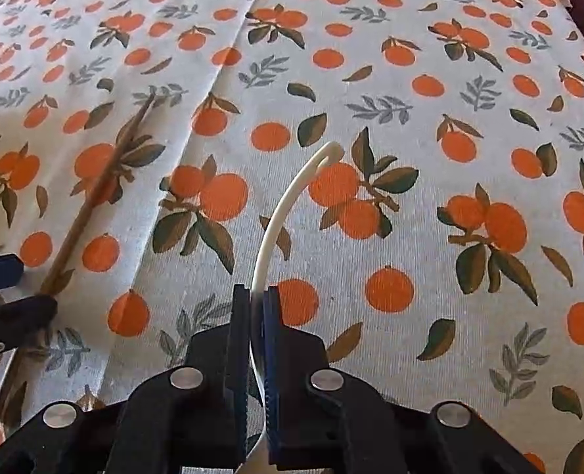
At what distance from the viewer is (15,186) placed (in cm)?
20.8

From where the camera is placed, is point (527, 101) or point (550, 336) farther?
point (527, 101)

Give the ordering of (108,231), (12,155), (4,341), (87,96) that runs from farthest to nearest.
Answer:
(87,96), (12,155), (108,231), (4,341)

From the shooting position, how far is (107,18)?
0.976ft

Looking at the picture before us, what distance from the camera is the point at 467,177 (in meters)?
0.20

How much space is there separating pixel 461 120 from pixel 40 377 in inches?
10.19

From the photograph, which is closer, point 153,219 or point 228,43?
point 153,219

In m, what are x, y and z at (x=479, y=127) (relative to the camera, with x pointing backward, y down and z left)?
(-0.212, -0.061, -0.111)

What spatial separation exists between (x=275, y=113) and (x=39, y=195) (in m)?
0.15

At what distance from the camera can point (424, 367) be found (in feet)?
0.50

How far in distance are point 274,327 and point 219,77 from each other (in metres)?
0.19

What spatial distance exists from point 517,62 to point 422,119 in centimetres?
11.2

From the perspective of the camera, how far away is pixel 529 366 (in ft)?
0.48

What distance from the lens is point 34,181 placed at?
20.8 centimetres

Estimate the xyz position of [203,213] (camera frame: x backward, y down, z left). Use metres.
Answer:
(-0.192, -0.011, 0.043)

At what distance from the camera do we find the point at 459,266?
0.17 metres

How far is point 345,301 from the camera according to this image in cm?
16.8
